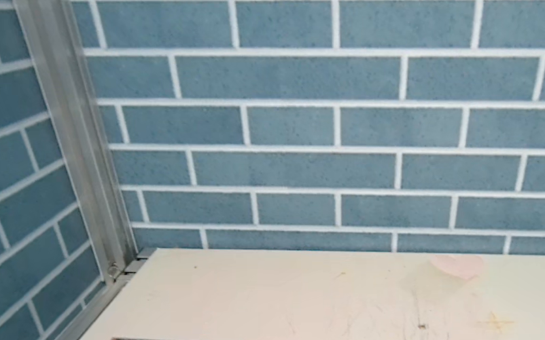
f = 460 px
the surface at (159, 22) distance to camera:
49 cm
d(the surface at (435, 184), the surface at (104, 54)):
34 cm
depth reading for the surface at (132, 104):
51 cm
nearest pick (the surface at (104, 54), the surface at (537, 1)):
The surface at (537, 1)
